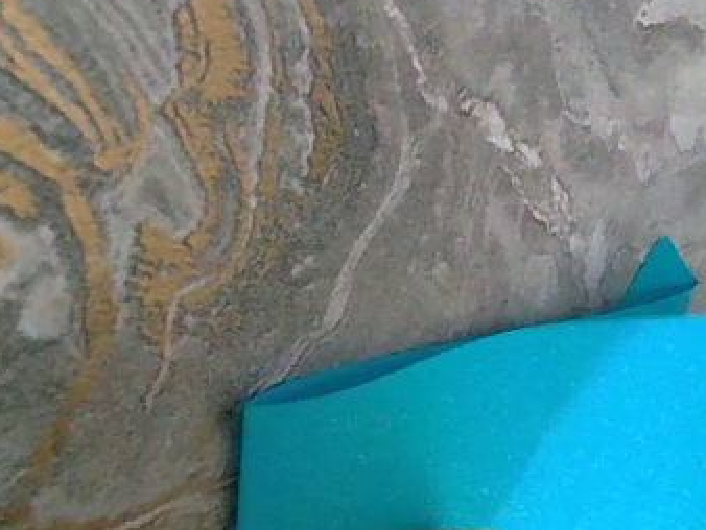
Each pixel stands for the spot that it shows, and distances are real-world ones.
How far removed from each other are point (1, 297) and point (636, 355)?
7.7 cm

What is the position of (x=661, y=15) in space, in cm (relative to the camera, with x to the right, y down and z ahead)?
(4.3, -3.5, 11.1)

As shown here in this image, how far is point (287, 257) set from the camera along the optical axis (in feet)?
0.239

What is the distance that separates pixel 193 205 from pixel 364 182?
1.9cm

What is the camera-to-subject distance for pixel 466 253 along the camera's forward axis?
9.1cm

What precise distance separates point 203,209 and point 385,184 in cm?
2.1

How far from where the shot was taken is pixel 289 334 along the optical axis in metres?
0.074

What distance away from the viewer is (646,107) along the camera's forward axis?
0.373ft

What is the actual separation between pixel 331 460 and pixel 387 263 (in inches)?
0.78

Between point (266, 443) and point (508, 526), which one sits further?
point (508, 526)

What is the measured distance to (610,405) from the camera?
0.103m

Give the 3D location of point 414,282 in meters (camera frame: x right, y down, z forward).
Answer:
(0.007, 0.002, 0.085)

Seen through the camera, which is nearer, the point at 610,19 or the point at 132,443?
the point at 132,443

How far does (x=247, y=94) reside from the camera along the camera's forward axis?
66mm

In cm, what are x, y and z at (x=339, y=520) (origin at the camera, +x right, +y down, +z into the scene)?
(-0.1, 2.5, 8.1)

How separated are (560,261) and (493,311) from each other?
0.048ft

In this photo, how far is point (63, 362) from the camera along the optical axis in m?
0.060

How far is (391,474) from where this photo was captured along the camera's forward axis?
84 mm

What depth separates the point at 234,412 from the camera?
7.2cm

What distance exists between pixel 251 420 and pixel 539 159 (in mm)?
48
